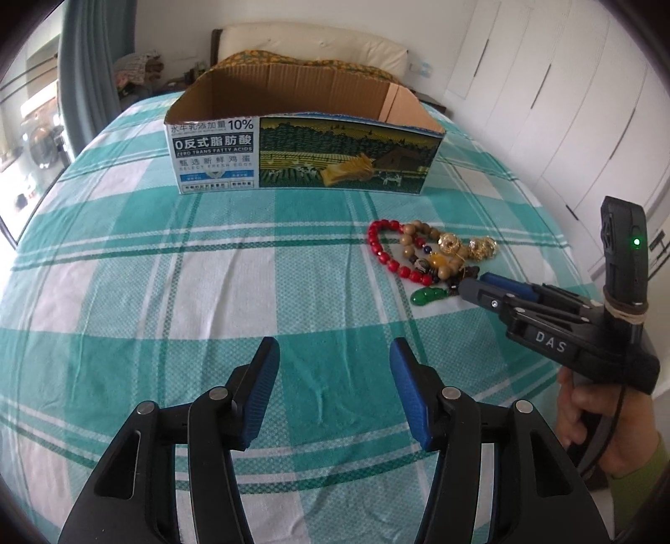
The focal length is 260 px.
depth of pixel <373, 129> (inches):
8.2
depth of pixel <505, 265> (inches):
9.7
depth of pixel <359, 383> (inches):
6.0
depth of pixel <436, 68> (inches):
75.7
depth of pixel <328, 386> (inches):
5.8
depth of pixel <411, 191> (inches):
11.2
